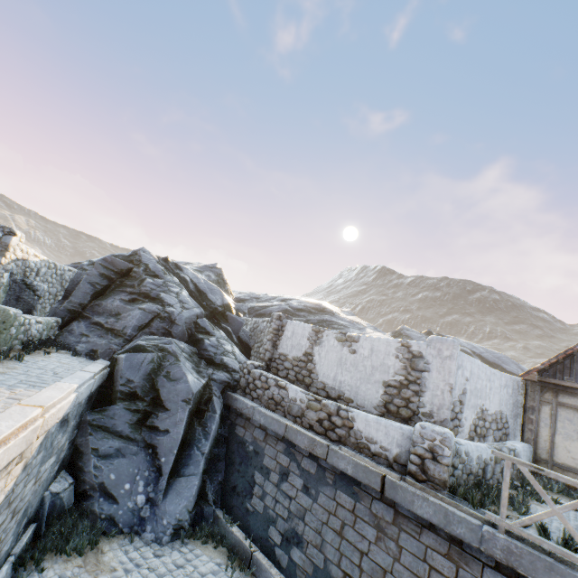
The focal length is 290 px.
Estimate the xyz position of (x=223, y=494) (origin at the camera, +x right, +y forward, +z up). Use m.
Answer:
(-1.93, 8.54, -6.07)

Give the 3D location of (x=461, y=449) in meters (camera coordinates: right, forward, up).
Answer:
(3.73, 6.27, -3.48)

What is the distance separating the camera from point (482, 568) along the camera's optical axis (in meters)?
4.75

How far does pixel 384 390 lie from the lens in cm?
785

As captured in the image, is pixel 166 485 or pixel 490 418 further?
pixel 490 418

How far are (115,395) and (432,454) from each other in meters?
8.42

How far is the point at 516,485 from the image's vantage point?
296 inches

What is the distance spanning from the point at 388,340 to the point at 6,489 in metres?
8.13

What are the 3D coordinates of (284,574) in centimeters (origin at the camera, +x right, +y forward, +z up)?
(-9, 652, -644)

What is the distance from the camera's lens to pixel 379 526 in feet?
19.2

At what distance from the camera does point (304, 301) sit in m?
25.0

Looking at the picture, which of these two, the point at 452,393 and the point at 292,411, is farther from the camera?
the point at 292,411

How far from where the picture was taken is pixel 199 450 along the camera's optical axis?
8.48m

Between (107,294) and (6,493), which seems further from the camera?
(107,294)

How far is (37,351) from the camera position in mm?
8781

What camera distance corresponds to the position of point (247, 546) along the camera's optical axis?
281 inches

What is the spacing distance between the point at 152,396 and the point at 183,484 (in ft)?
8.58

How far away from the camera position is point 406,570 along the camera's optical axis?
5305 mm

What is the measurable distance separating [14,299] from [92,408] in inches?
168

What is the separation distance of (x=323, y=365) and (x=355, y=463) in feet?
10.7

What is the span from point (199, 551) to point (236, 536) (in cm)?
92

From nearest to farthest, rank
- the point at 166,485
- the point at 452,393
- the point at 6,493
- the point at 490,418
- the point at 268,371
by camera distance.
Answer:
1. the point at 6,493
2. the point at 452,393
3. the point at 166,485
4. the point at 490,418
5. the point at 268,371

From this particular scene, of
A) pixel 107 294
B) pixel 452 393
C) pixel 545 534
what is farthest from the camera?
pixel 107 294
